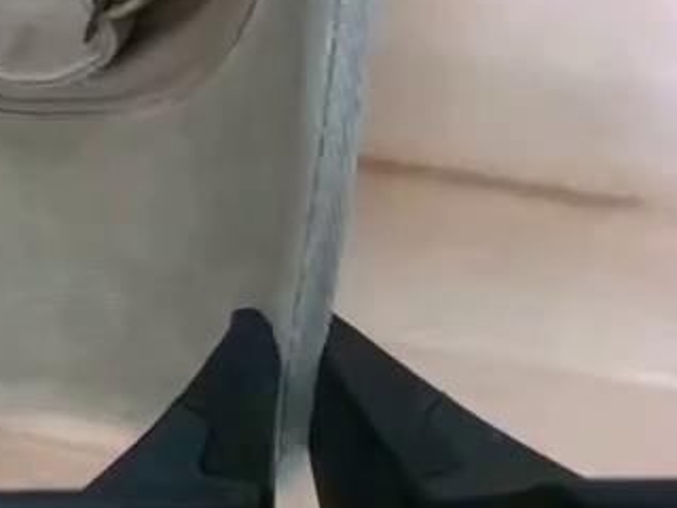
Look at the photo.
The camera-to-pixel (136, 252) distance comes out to fifteen centimetres.
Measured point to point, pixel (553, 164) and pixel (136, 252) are nine centimetres apart.
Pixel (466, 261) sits sixteen centimetres from the camera.
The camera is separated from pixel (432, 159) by fifteen centimetres.
